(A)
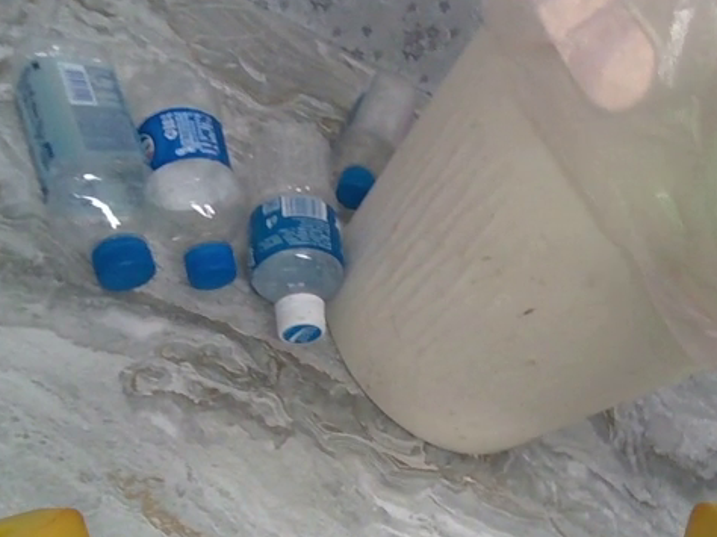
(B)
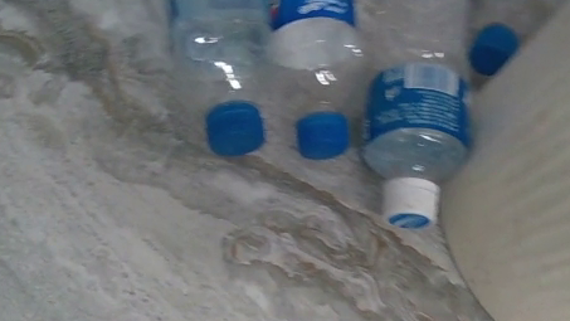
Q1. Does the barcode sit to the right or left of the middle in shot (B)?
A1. right

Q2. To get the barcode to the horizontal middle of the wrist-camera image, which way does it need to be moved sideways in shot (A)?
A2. right

